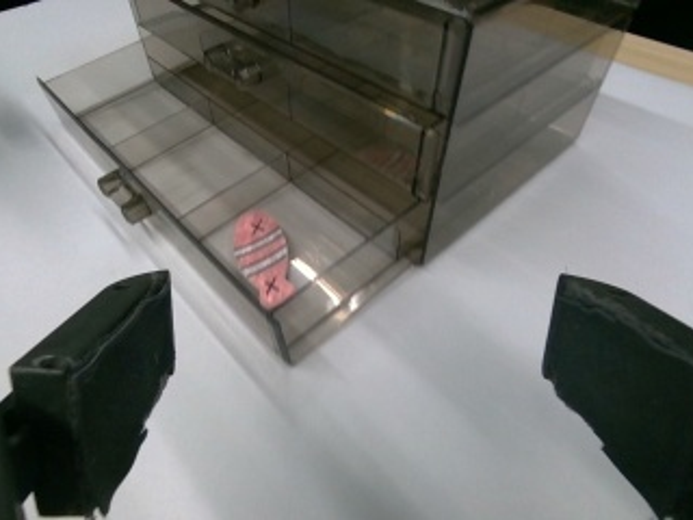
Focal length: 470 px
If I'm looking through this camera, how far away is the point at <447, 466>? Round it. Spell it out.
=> fifteen centimetres
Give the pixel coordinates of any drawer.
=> <178, 185>
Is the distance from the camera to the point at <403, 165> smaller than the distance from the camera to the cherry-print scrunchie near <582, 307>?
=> not in the image
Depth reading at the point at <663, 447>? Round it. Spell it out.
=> seven centimetres
